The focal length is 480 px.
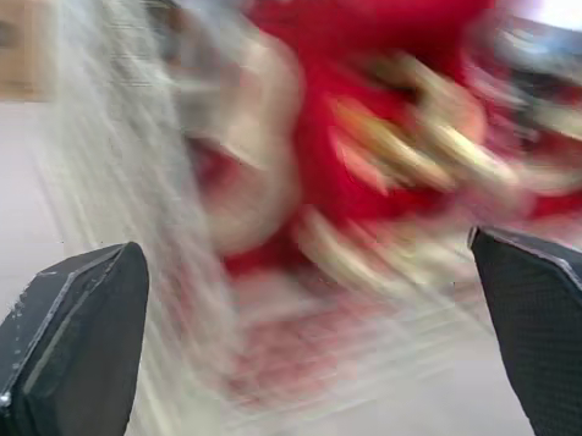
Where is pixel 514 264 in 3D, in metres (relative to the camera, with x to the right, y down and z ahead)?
(0.039, 0.008, 0.087)

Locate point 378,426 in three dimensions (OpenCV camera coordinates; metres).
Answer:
(0.041, 0.099, 0.228)

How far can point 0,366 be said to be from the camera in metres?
0.06

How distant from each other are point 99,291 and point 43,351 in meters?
0.01

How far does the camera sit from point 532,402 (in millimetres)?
80

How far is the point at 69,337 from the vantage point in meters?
0.06

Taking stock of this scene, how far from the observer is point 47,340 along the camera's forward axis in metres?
0.06

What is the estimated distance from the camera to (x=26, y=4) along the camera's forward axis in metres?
0.34

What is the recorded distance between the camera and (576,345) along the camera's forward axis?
2.72 inches

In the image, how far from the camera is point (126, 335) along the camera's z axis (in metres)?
0.08

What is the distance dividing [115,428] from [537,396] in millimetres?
67

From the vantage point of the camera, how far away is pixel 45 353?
0.188ft

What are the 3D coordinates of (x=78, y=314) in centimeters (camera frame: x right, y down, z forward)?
(-2.9, 1.3, 6.3)

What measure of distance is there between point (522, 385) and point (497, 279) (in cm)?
1.9

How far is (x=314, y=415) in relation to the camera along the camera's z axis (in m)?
0.22
